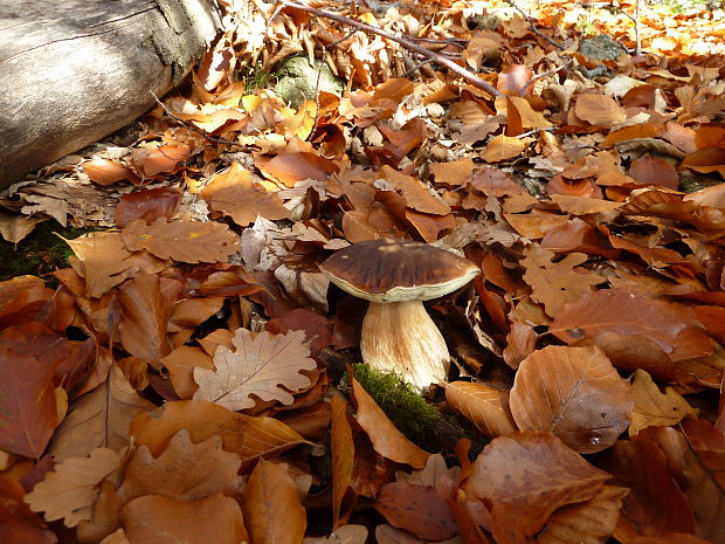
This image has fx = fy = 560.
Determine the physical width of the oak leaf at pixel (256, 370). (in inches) That'd be about 1.6 inches.
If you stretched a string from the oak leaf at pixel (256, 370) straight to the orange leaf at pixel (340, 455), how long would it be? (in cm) Roughly 7.7 centimeters in a straight line.
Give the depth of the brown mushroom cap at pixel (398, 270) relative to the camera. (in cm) Looks like 32.4 centimeters.
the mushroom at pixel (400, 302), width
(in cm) About 9.4 centimeters across.
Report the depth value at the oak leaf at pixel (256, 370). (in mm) It's roughly 316 millimeters from the lens.
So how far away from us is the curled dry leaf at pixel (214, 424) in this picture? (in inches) I'd estimate 10.6 inches.
